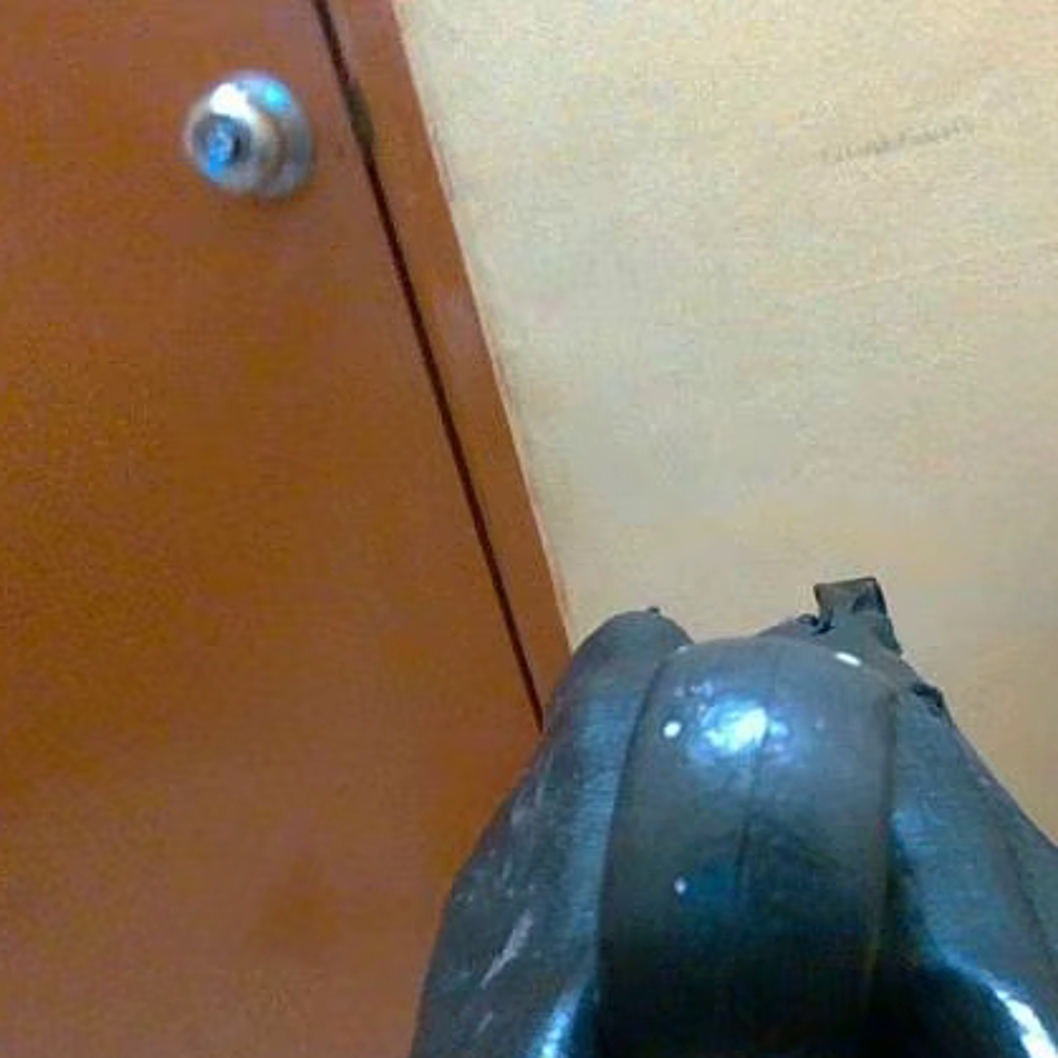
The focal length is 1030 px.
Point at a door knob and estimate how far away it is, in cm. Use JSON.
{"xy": [246, 132], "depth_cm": 53.7}
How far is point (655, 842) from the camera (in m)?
0.060
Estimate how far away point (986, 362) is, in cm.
62.9
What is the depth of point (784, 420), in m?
0.642
